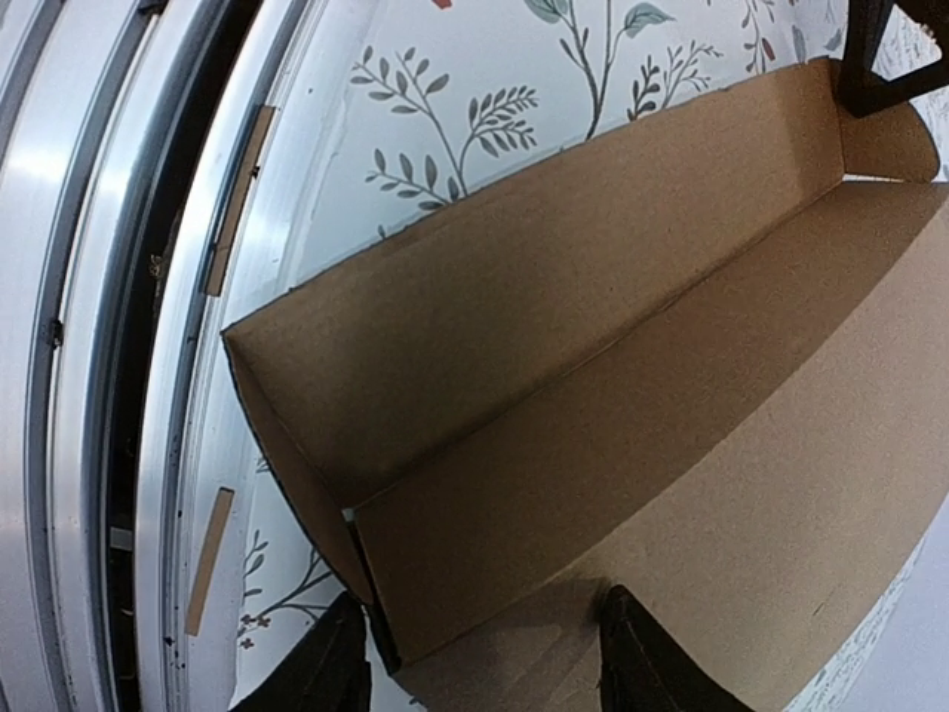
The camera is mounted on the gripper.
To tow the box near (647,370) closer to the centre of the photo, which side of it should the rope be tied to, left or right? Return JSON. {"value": "left"}
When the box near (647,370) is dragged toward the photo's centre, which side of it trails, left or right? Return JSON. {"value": "right"}
